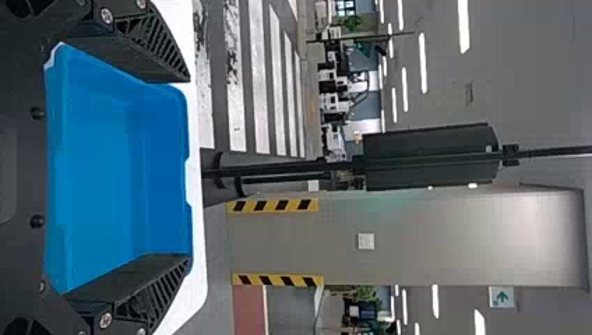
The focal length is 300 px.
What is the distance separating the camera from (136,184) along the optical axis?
0.51 m

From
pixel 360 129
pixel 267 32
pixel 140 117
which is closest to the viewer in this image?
pixel 140 117

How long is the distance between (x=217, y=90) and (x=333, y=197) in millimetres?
1353

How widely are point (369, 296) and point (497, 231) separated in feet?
19.78

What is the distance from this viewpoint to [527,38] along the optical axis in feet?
8.88

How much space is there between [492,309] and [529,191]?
2.19 metres

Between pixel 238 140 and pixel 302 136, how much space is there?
3.77m

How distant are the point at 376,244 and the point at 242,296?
4.154 ft

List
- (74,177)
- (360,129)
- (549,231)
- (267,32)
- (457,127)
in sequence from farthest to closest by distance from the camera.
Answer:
(360,129) → (267,32) → (549,231) → (457,127) → (74,177)

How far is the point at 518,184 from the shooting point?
9.678 ft

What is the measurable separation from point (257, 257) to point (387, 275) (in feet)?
3.52

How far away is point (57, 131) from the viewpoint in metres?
0.31

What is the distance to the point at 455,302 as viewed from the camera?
4.93 metres

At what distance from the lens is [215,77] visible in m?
2.56

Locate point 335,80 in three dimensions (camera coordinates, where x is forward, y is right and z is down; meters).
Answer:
(9.911, 1.145, -2.810)

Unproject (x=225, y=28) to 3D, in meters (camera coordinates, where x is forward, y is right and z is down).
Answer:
(2.811, -0.701, -1.282)

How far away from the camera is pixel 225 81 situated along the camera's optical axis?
9.107 feet

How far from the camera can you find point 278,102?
15.196ft

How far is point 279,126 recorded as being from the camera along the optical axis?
4.62 m

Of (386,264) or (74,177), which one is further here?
(386,264)

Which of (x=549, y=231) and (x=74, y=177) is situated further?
(x=549, y=231)

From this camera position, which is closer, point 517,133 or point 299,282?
point 299,282

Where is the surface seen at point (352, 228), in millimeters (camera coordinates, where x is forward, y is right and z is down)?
(2441, 417, 501)
